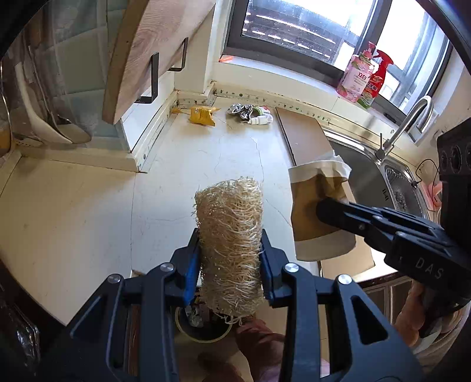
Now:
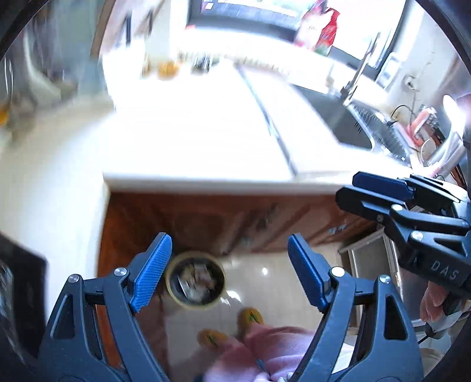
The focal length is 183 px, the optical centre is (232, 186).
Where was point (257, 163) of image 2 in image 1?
hidden
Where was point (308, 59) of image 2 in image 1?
[349, 109]
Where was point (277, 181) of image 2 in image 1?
hidden
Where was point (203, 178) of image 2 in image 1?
hidden
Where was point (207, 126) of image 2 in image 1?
hidden
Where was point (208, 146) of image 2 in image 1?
hidden
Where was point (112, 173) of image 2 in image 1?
hidden
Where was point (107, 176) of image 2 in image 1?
hidden
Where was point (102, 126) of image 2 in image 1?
[123, 202]
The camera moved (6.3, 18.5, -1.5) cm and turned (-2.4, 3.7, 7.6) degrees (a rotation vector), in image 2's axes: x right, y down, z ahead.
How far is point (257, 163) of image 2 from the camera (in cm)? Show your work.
Same point in image 1: hidden, so can't triangulate
Depth ≈ 31.2 cm
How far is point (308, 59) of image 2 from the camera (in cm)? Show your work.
Same point in image 1: (349, 109)
Lens distortion: too large to triangulate
Depth ≈ 65.0 cm
